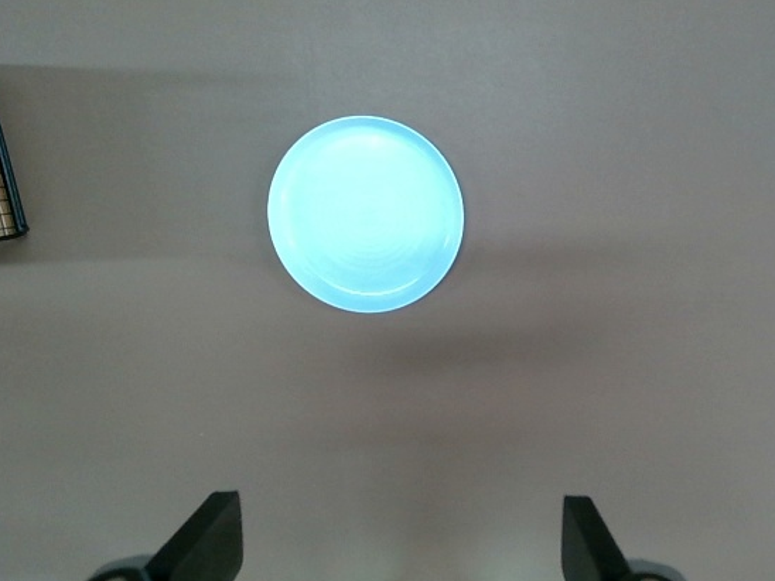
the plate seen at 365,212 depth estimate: 533 millimetres
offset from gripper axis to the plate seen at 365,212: left 61 millimetres, up 111 millimetres
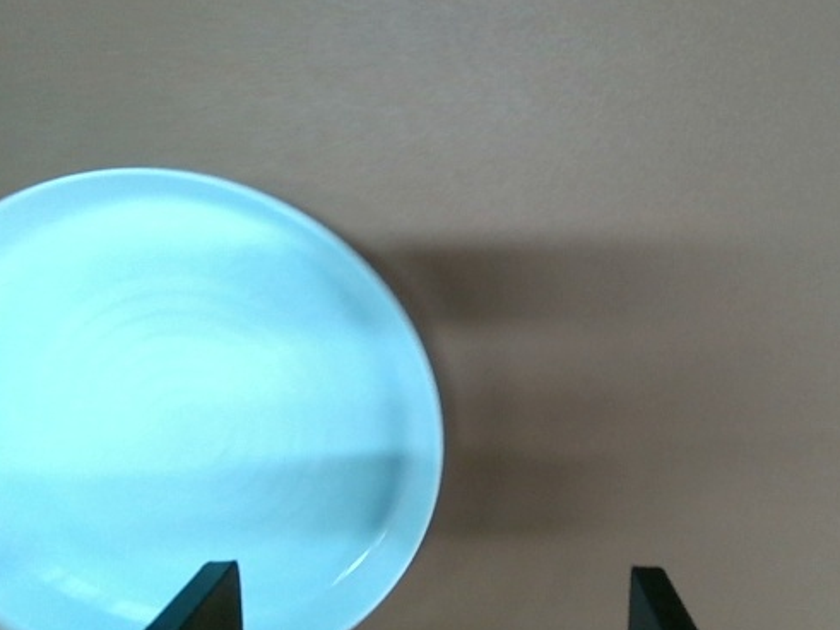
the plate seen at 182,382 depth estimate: 236 millimetres
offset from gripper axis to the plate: left 97 millimetres, up 37 millimetres
